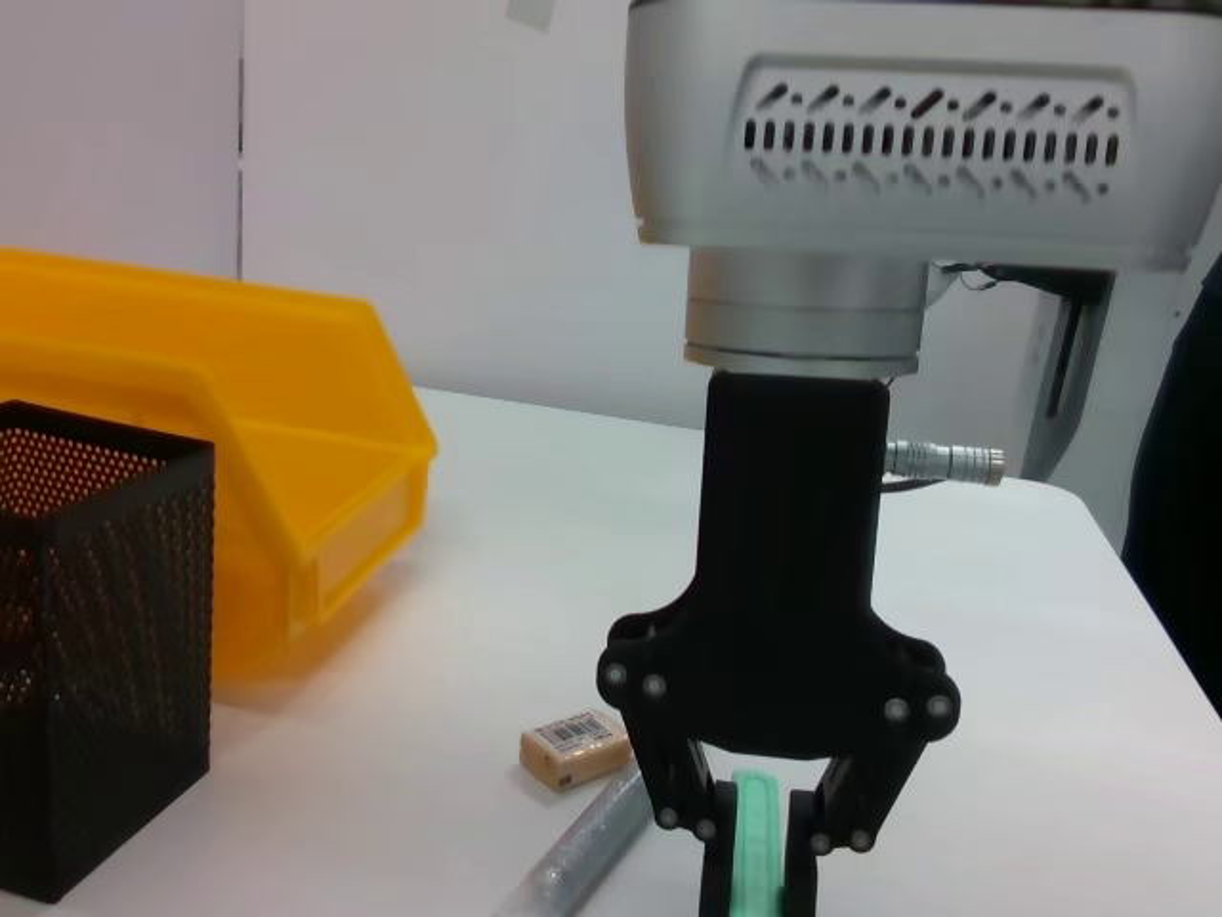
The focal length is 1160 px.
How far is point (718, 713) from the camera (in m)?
0.249
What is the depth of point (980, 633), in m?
0.530
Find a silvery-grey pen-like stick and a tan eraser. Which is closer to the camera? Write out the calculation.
Silvery-grey pen-like stick: at (583, 862), depth ≈ 32.8 cm
Tan eraser: at (575, 746), depth ≈ 38.1 cm
Comparison: 32.8 < 38.1
Closer: silvery-grey pen-like stick
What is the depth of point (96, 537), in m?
0.293
